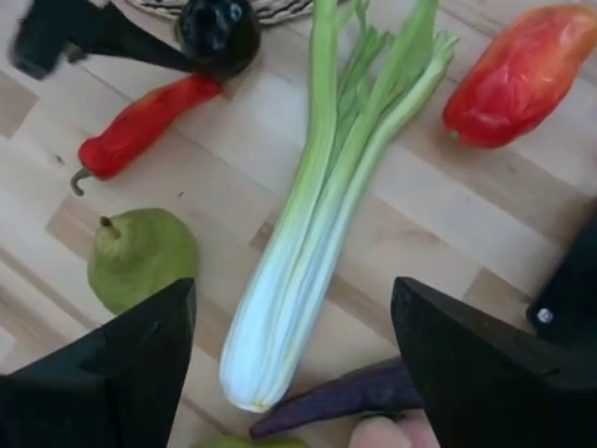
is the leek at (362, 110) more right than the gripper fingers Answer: yes
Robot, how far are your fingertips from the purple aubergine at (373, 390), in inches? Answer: About 8.2 inches straight-line.
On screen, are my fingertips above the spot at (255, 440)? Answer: Yes.
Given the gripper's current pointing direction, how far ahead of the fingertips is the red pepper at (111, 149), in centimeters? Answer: Close to 21.3 centimeters.
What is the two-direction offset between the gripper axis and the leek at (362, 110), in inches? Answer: To line the gripper up with the leek at (362, 110) in its own frame, it should move 2.5 inches to the right and 1.2 inches up.
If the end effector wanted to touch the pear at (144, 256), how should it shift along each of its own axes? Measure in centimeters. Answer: The TCP reaches the pear at (144, 256) after a tool-frame translation of 8.1 centimeters to the left, 5.4 centimeters down and 13.6 centimeters forward.
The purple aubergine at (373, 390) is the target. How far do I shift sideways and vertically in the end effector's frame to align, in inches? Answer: It's 2.8 inches to the right and 5.9 inches down.
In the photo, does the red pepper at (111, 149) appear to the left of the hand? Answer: yes
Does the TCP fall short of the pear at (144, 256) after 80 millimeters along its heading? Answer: yes
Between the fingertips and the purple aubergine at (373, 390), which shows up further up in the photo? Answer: The fingertips are further up in the photo.
